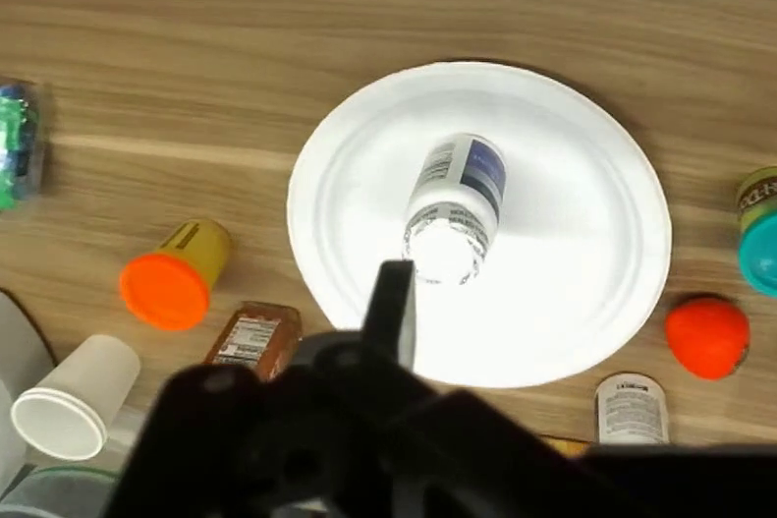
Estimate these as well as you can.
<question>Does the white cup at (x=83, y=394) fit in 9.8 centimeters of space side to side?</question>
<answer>yes</answer>
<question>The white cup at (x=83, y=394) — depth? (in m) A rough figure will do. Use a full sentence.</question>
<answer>The camera is separated from the white cup at (x=83, y=394) by 0.47 meters.</answer>
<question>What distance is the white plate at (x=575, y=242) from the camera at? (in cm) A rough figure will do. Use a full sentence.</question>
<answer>From where the picture was taken, the white plate at (x=575, y=242) is about 42 centimeters away.</answer>
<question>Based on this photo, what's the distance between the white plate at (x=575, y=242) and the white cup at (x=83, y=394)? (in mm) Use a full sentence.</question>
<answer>In the real scene, the white plate at (x=575, y=242) and the white cup at (x=83, y=394) are separated by 333 millimeters, point to point.</answer>
